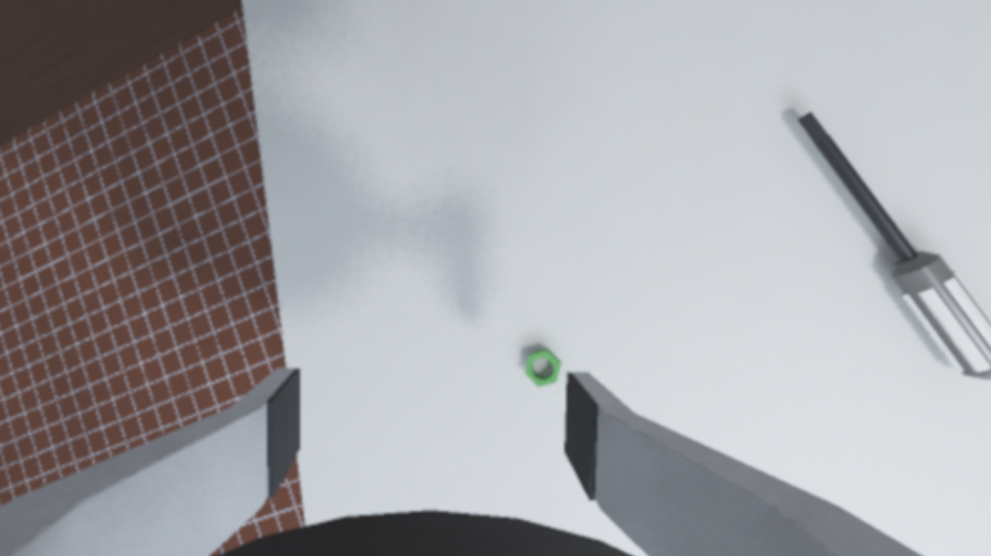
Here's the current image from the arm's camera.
jaw alignment to the screwdriver (cm):
right 16.1; up 2.8
three-part TCP move to pixel (144,114) (cm):
left 14.2; up 9.7; forward 14.1
gripper advance to level with the screwdriver (cm):
3.9
